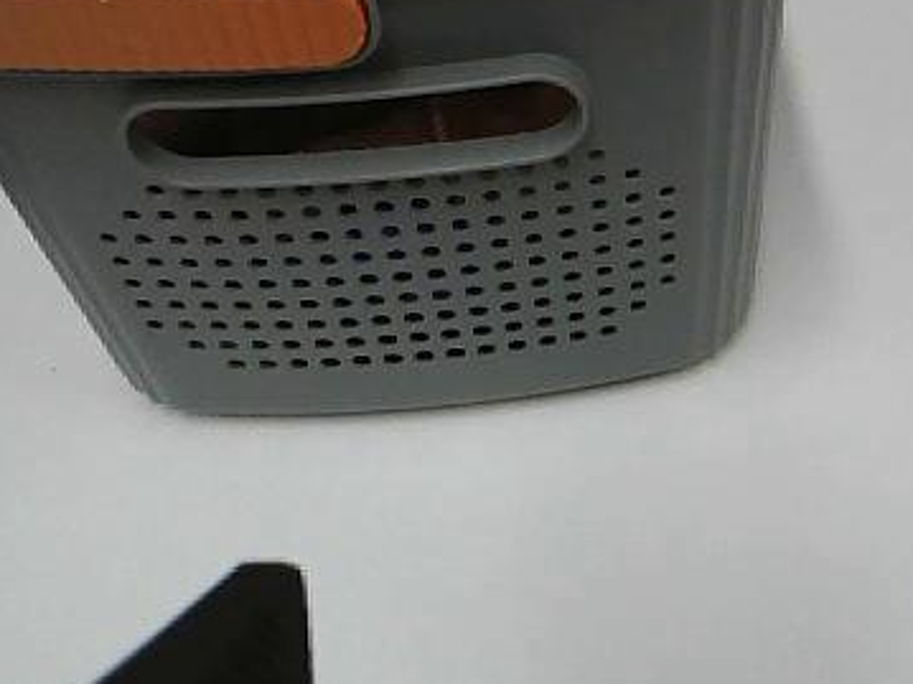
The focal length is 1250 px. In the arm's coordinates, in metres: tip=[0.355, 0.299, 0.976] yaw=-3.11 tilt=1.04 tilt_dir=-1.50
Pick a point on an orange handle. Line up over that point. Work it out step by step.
Orange handle: pixel (92, 16)
Where the gripper would land: below the picture
Offset right in the picture ≈ -0.128 m
Offset up in the picture ≈ 0.193 m
Picture right, in the arm's axes = (cos(yaw), sin(yaw)) = (cos(-3.11), sin(-3.11)) = (-1.000, -0.032)
Picture up, in the arm's axes = (-sin(yaw), cos(yaw)) = (0.032, -1.000)
Move = offset right × picture right + offset up × picture up = -0.128 × (-1.000, -0.032) + 0.193 × (0.032, -1.000) = (0.134, -0.189) m
Target = tip + move = (0.355, 0.299) + (0.134, -0.189) = (0.489, 0.110) m
Distance to move = √(0.134² + (-0.189)²) = 0.232 m
Lined up before moving (within 0.02 m)? 0.232 ≥ 0.02, so no
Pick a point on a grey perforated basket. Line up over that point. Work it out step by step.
Grey perforated basket: pixel (451, 245)
Where the gripper would land: below the picture
Offset right in the picture ≈ -0.057 m
Offset up in the picture ≈ 0.204 m
Picture right, in the arm's axes = (cos(yaw), sin(yaw)) = (cos(-3.11), sin(-3.11)) = (-1.000, -0.032)
Picture up, in the arm's axes = (-sin(yaw), cos(yaw)) = (0.032, -1.000)
Move = offset right × picture right + offset up × picture up = -0.057 × (-1.000, -0.032) + 0.204 × (0.032, -1.000) = (0.064, -0.202) m
Target = tip + move = (0.355, 0.299) + (0.064, -0.202) = (0.419, 0.097) m
Distance to move = √(0.064² + (-0.202)²) = 0.212 m
Lined up before moving (within 0.02 m)? 0.212 ≥ 0.02, so no
